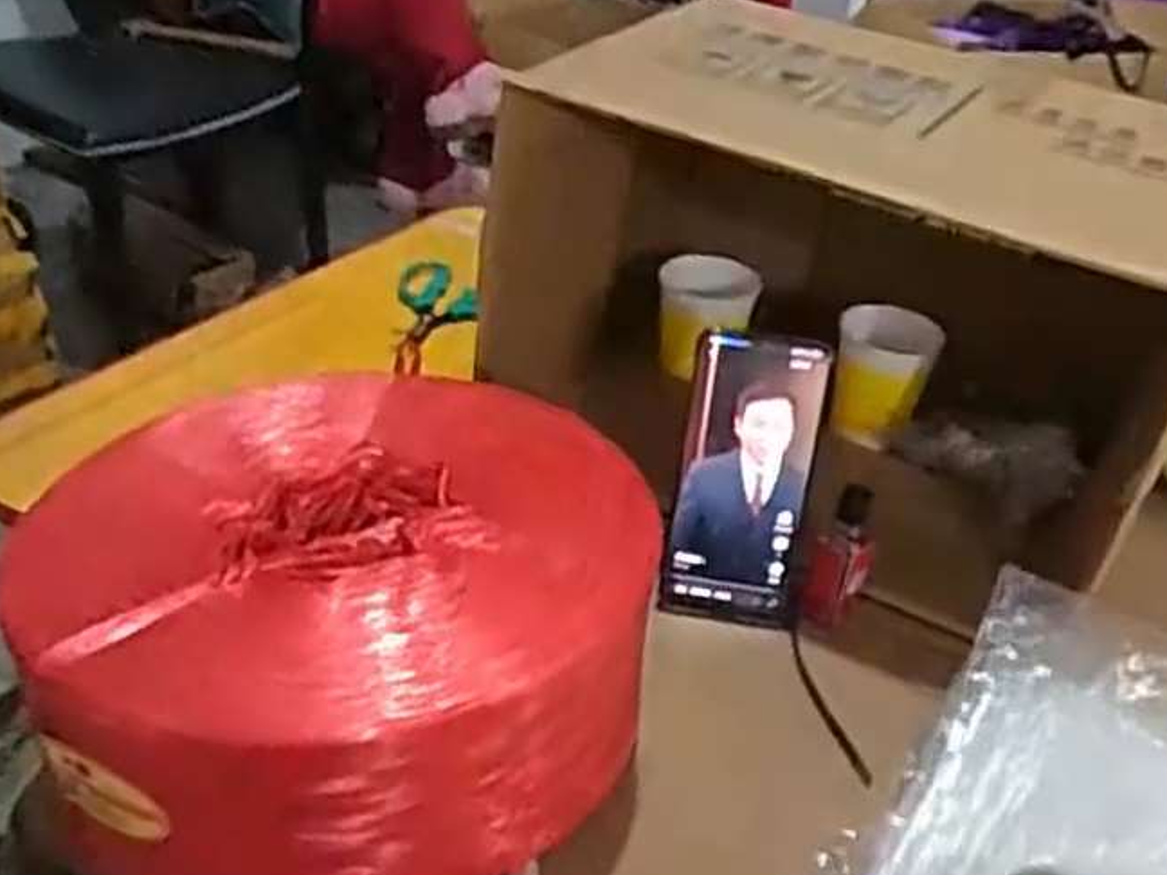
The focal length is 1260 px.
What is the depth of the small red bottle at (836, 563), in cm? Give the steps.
Opposite edges: (860, 484), (821, 626)
Real span ≈ 8.3 cm
Apparent span = sqrt((860 - 821)^2 + (626 - 484)^2) = 147 px
Depth = focal length * real span / apparent span = 1260 * 8.3 / 147 = 71.1 cm
